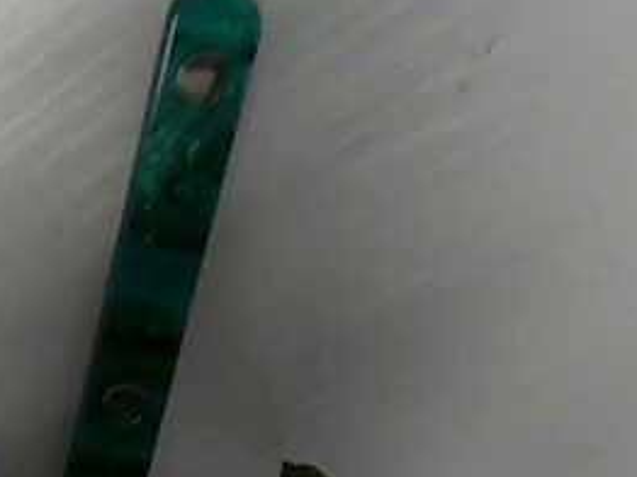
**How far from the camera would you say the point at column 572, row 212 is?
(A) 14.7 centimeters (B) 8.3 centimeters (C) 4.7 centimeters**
A

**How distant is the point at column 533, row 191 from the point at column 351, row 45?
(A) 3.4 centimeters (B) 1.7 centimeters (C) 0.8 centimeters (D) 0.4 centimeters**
A

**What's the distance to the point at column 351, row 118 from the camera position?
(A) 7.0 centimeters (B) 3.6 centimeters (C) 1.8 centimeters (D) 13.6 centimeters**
D

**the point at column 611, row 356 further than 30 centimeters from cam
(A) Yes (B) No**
B

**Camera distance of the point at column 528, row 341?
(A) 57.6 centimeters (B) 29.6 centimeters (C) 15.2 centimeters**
C

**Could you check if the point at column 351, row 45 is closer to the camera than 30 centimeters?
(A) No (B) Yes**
B

